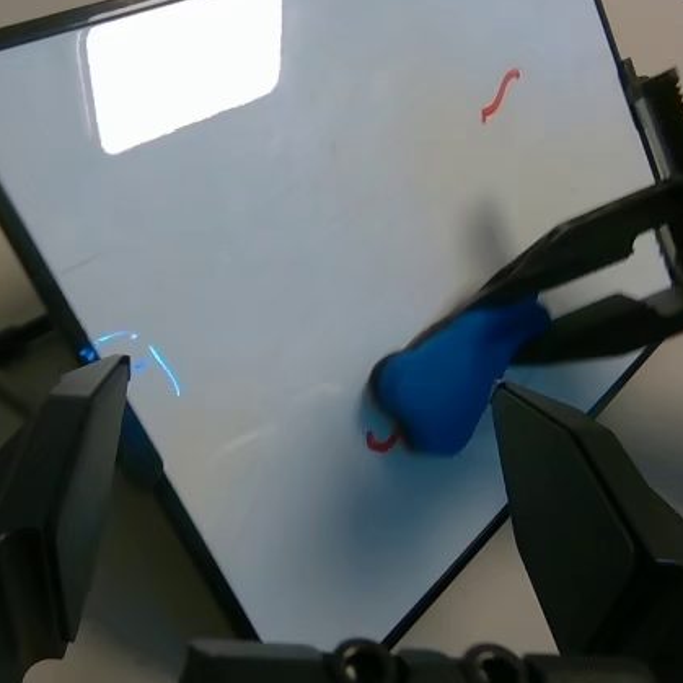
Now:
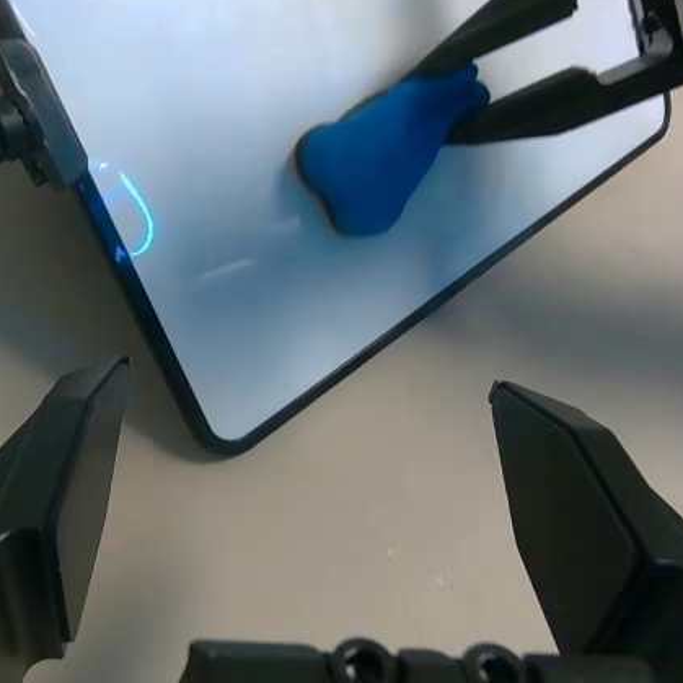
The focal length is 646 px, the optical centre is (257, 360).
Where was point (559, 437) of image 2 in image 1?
on the gripper
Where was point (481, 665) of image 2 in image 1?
on the gripper
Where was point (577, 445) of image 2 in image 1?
on the gripper
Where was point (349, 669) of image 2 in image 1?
on the gripper
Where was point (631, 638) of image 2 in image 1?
on the gripper
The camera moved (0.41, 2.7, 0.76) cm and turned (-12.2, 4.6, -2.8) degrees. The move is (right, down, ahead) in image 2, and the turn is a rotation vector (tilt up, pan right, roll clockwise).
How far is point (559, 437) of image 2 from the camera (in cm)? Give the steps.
Same point in image 1: it moves with the camera, so can't triangulate
Depth by eye ≈ 10.0 cm
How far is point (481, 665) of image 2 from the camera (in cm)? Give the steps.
Same point in image 1: it moves with the camera, so can't triangulate
Depth by eye ≈ 6.0 cm
